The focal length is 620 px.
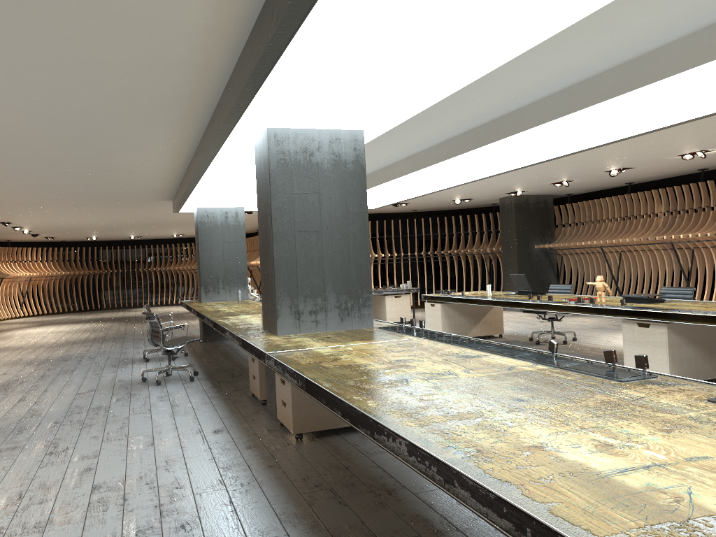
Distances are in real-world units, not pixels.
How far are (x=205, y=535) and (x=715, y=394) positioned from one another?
243 centimetres

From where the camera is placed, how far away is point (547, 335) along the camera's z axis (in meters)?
10.1

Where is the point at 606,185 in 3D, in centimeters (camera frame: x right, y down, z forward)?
(547, -159, 1365)

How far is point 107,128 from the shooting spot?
608 cm

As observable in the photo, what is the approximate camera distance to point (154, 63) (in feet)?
14.1

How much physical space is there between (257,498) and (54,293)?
25.6m

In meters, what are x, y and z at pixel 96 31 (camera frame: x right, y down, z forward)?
(-1.55, -1.34, 3.68)

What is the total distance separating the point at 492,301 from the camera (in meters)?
9.19

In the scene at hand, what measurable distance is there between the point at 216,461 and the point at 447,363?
6.22 feet

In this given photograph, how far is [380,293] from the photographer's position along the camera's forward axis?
12.9 meters

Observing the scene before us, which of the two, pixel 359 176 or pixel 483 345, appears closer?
pixel 483 345

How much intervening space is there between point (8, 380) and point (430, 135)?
6409 millimetres

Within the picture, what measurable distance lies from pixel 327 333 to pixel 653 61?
3.27m

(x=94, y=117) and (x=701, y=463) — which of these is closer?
(x=701, y=463)

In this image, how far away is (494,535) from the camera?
295cm

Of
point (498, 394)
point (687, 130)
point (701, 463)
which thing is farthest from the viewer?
point (687, 130)

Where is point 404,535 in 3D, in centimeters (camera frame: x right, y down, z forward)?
(22, 134, 300)

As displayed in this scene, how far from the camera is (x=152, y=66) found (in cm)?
433

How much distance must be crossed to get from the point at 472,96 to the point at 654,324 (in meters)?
2.76

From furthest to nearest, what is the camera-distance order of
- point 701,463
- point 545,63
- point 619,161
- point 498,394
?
point 619,161 > point 545,63 > point 498,394 > point 701,463

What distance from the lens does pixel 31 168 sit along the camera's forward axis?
8.04 meters

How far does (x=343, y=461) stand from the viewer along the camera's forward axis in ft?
13.7

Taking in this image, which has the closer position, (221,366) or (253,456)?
(253,456)
